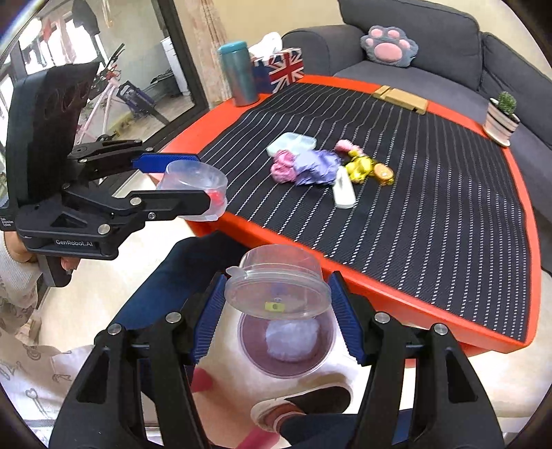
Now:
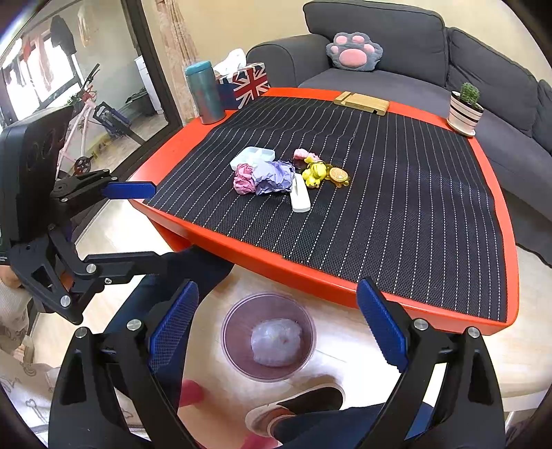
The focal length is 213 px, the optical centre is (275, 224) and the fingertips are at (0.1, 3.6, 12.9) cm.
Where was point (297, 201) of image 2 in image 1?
[341, 196]
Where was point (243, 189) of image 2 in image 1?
[282, 177]
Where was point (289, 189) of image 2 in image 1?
[333, 182]
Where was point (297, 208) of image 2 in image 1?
[341, 203]
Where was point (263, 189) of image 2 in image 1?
[304, 179]
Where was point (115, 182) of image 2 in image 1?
[144, 154]
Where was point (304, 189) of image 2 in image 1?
[348, 183]
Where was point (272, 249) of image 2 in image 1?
[312, 246]
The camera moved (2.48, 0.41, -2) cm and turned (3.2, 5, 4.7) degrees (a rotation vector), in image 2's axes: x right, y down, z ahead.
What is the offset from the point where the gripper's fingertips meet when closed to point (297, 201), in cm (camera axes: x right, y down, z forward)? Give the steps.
Match in image 1: (341, 196)
Lens distortion: too large to triangulate
Depth by eye: about 25.8 cm
Right of the camera = (x - centre x) * depth / focal length = (297 - 275) * 25.8 / 213 = 2.7 cm
Down from the camera = (y - centre y) * depth / focal length = (201 - 224) * 25.8 / 213 = -2.8 cm
Offset = (right, down, depth) - fingertips = (2.7, -2.8, 25.8) - (0.1, 3.6, 12.9) = (2.6, -6.4, 12.9) cm
Would the fingertips close on that exact spot? no
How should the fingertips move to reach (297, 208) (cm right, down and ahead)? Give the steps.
Match in image 1: (341, 203)
Lens distortion: too large to triangulate
Depth by eye: about 25.4 cm
Right of the camera = (x - centre x) * depth / focal length = (297 - 275) * 25.4 / 213 = 2.6 cm
Down from the camera = (y - centre y) * depth / focal length = (208 - 224) * 25.4 / 213 = -1.9 cm
Offset = (right, down, depth) - fingertips = (2.6, -1.9, 25.4) - (0.1, 3.6, 12.9) = (2.5, -5.5, 12.5) cm
Would the fingertips close on that exact spot? no
